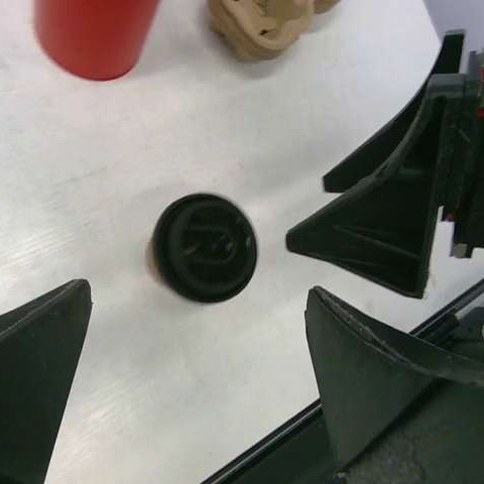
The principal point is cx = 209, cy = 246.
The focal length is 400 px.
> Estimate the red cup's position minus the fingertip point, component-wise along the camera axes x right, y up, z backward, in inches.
(-3.6, 7.6, -7.2)
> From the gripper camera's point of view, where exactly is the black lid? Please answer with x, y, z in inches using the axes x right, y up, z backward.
(-0.2, 0.3, -11.9)
